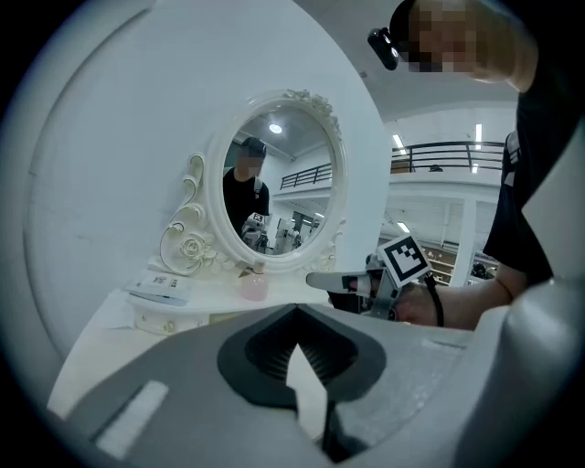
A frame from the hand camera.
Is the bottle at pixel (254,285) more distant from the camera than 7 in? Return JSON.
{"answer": true}
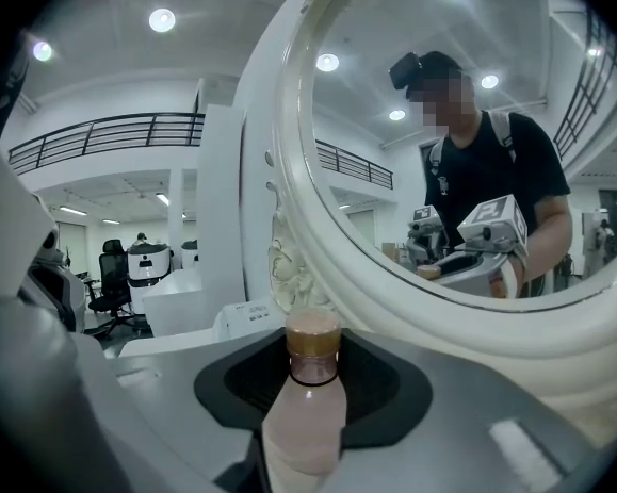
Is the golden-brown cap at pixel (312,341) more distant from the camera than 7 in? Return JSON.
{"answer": false}
